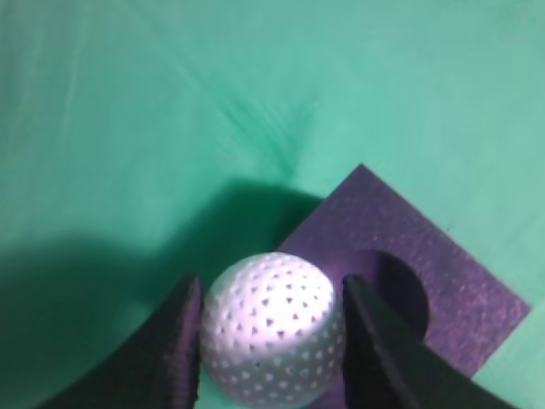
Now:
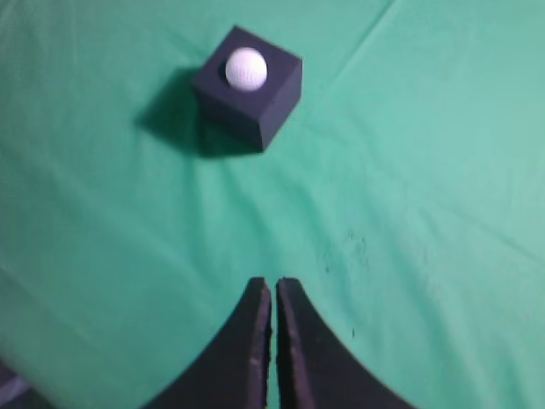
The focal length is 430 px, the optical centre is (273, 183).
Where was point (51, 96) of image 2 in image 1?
[14, 189]
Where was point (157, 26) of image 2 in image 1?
[206, 86]
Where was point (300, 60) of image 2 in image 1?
[492, 272]
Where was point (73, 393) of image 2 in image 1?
out of view
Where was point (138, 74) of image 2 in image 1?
[157, 173]
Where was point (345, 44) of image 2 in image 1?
out of view
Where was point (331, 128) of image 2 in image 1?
[514, 368]
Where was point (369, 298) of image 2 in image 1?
out of view
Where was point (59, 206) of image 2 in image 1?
out of view
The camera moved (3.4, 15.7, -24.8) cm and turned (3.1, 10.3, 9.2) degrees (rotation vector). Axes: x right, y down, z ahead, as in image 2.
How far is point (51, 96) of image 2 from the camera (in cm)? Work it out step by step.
Same point in image 1: (14, 189)
Lens distortion: small
With the camera's turn undone = (14, 189) rotated by (-3.1, -10.3, -9.2) degrees = (-100, 269)
Parallax in y = 269 - 96 = 173 px
Pixels from centre = 269 - 183 = 86 px
Depth = (focal length * move down - pixels from centre * move ahead) / parallax = (430 * 15.7 - 86 * (-24.8)) / 173 = (6751 - (-2132.8)) / 173 = 8883.8 / 173 = 51.4 cm
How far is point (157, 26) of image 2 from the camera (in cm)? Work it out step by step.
Same point in image 1: (206, 86)
Lens distortion: small
With the camera's turn undone = (206, 86) rotated by (-3.1, -10.3, -9.2) degrees = (111, 125)
Parallax in y = 125 - 26 = 99 px
Pixels from centre = 125 - 183 = -58 px
Depth = (focal length * move down - pixels from centre * move ahead) / parallax = (430 * 15.7 - (-58) * (-24.8)) / 99 = (6751 - 1438.4) / 99 = 5312.6 / 99 = 53.7 cm
